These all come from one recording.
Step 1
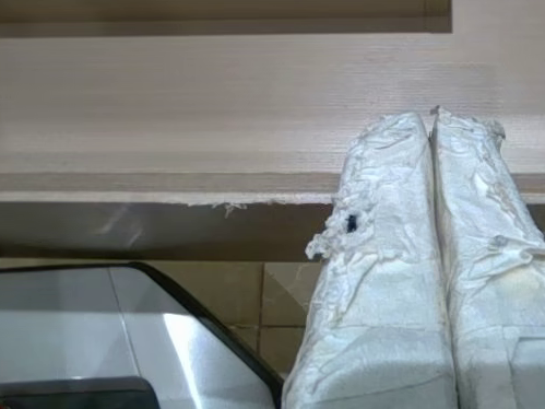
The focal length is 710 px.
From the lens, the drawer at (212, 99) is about 569 mm away.
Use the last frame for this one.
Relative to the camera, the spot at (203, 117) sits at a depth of 567 mm.
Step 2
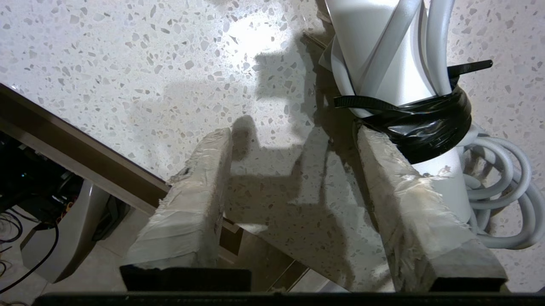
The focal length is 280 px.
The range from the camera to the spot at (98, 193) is 813 mm.
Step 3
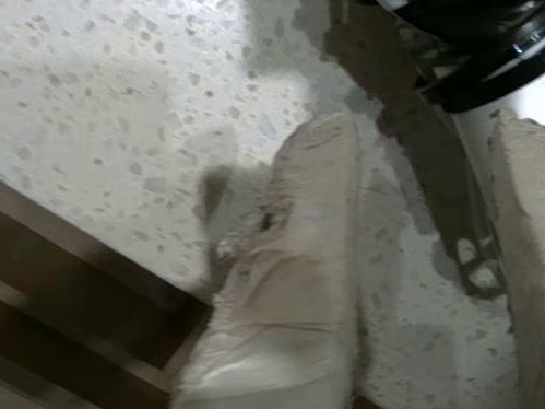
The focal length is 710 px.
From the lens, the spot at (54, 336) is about 767 mm away.
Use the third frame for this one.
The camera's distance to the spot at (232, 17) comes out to 203 mm.
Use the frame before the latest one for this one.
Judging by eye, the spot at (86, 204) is 788 mm from the camera.
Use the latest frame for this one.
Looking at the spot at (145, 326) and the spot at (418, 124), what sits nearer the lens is the spot at (418, 124).
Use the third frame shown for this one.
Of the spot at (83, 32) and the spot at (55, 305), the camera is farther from the spot at (55, 305).
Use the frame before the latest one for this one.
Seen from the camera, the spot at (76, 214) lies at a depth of 810 mm.
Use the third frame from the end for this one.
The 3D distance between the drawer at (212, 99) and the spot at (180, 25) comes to 71 mm.
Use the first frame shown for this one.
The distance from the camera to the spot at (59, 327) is 566 mm.
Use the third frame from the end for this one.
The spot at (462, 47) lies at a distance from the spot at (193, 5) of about 214 mm.
